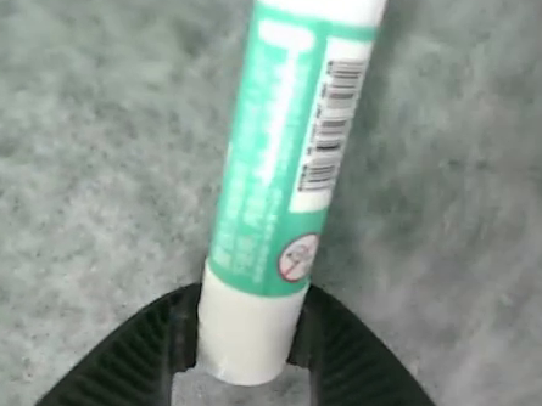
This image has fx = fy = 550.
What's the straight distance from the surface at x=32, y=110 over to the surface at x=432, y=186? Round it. Around 3 inches
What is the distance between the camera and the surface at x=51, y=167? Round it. Around 4 inches
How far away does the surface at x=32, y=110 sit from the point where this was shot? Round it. Around 4 inches
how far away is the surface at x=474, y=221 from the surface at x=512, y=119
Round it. Around 1 inch
